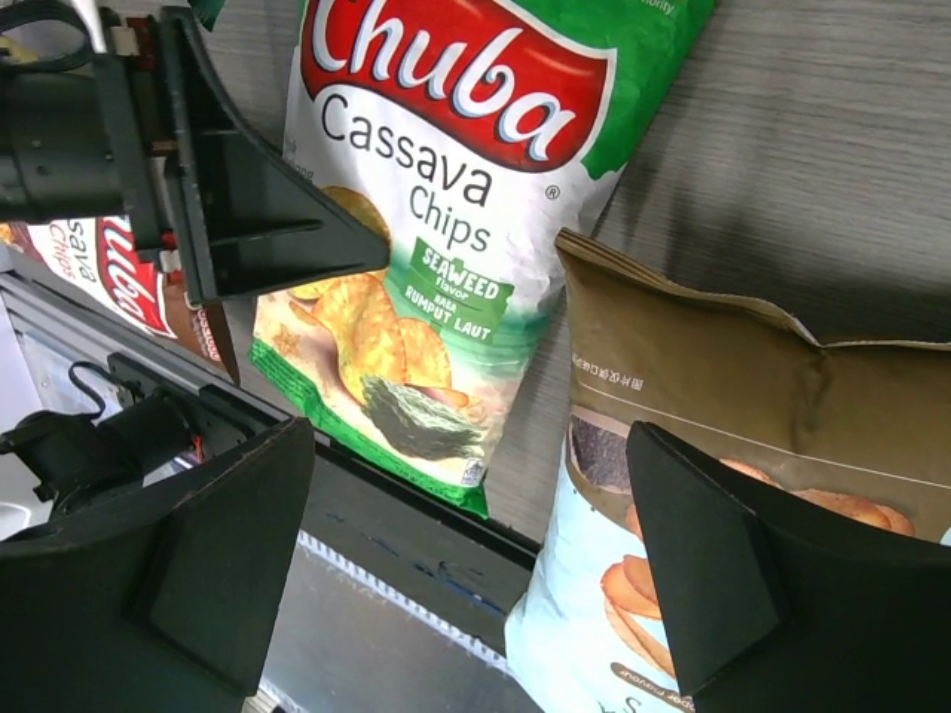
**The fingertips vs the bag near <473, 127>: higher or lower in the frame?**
The fingertips are lower in the frame.

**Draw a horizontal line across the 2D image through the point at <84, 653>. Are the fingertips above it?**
Yes.

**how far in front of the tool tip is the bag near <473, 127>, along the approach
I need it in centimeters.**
Ignoring sideways offset, the bag near <473, 127> is ahead of the fingertips along the approach axis by 12.8 centimeters.

